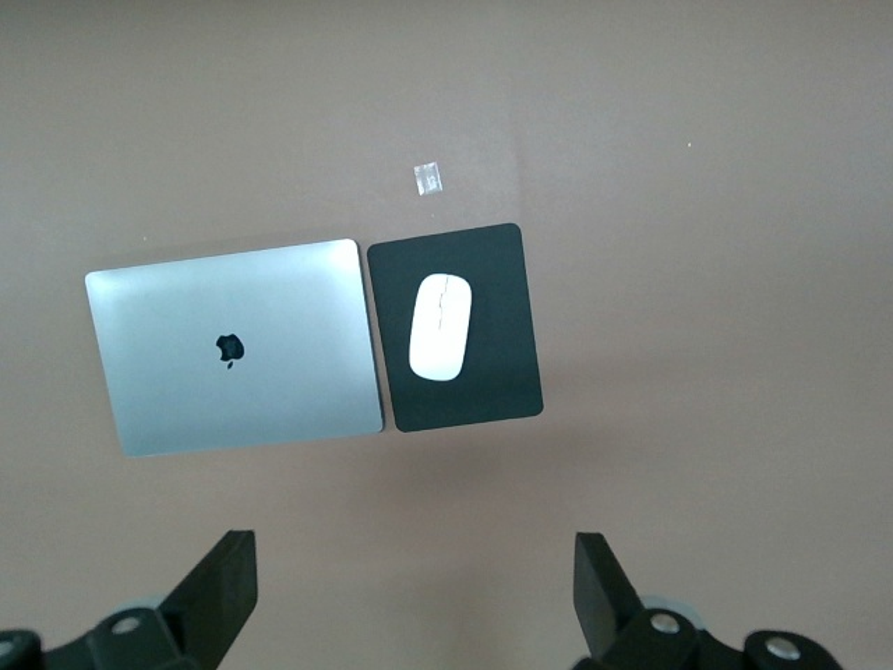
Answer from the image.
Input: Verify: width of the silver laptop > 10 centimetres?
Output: yes
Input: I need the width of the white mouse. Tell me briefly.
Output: About 5.7 centimetres across.
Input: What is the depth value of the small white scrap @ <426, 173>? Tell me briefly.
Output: Approximately 55.5 centimetres.
